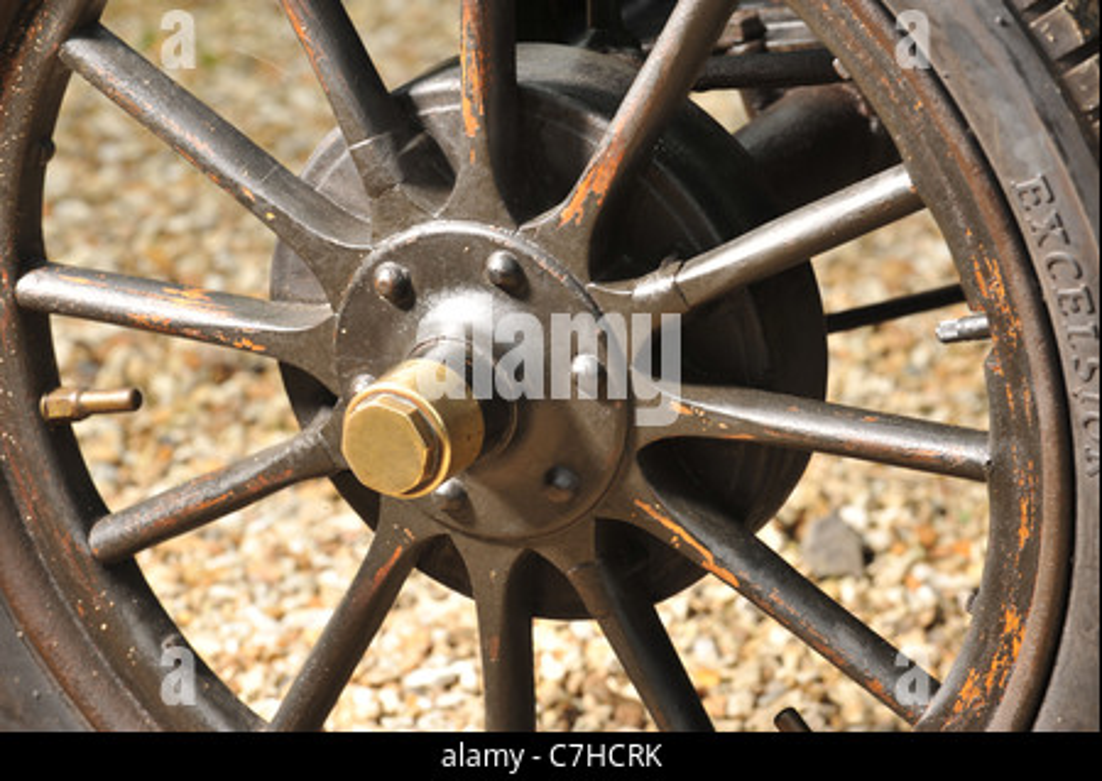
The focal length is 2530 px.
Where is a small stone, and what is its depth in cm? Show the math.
Pixel: (833, 549)
Edges: (811, 525), (860, 574)
Apparent size = sqrt((860 - 811)^2 + (574 - 525)^2) = 69 px
Physical size ≈ 5.0 cm
Depth = focal length * physical size / apparent size = 2530 * 5.0 / 69 = 183.3 cm
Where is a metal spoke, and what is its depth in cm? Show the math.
Pixel: (824, 429)
Edges: (640, 429), (990, 454)
Apparent size = sqrt((990 - 640)^2 + (454 - 429)^2) = 351 px
Physical size ≈ 16.5 cm
Depth = focal length * physical size / apparent size = 2530 * 16.5 / 351 = 118.9 cm
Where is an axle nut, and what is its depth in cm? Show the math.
Pixel: (412, 429)
Edges: (353, 473), (468, 390)
Apparent size = sqrt((468 - 353)^2 + (473 - 390)^2) = 142 px
Physical size ≈ 6.8 cm
Depth = focal length * physical size / apparent size = 2530 * 6.8 / 142 = 121.2 cm
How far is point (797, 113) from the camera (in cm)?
148.8
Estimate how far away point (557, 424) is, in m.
1.254
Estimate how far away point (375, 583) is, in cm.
133.2
